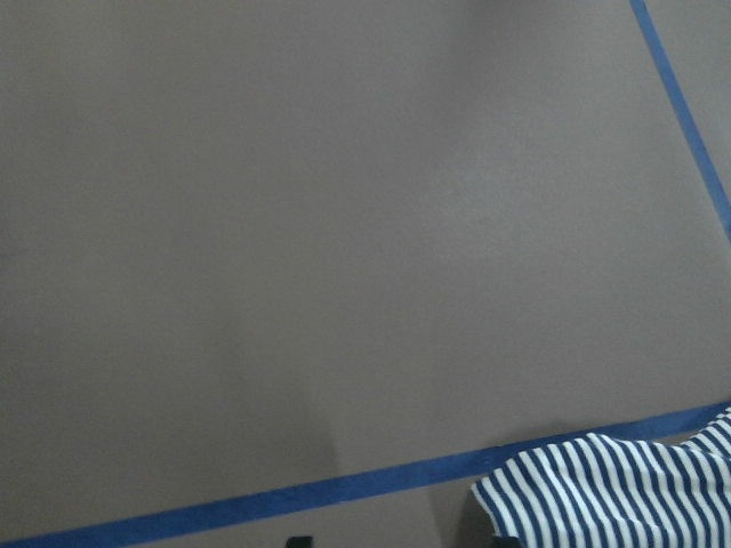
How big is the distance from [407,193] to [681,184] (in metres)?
0.153

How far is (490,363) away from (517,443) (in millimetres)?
36

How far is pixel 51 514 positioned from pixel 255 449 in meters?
0.080

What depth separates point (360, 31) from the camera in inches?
11.66

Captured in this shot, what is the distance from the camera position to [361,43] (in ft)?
0.963

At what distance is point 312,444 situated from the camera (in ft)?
0.728

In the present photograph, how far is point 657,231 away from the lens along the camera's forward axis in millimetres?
277

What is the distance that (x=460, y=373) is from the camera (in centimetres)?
23.9

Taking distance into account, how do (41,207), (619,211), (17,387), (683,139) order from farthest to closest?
(683,139) > (619,211) > (41,207) > (17,387)

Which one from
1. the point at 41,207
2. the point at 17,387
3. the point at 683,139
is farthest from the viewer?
the point at 683,139

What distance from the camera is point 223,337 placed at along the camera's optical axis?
0.763 ft

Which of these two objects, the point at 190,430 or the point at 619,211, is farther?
the point at 619,211

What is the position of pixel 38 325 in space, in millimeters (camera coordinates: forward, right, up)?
(225, -139, -21)

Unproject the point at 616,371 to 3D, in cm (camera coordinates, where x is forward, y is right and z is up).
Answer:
(24.9, 11.7, -4.4)

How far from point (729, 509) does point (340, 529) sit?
168 mm

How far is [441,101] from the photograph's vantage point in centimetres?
28.7

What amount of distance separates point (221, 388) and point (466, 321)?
0.114 metres

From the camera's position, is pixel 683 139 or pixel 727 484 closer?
pixel 727 484

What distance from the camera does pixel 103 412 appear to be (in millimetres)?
217

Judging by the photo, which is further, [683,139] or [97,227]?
[683,139]

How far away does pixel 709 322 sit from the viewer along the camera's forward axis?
0.264 metres

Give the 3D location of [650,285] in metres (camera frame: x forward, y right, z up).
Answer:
(0.267, 0.143, -0.004)

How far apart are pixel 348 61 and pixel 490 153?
9.2 cm
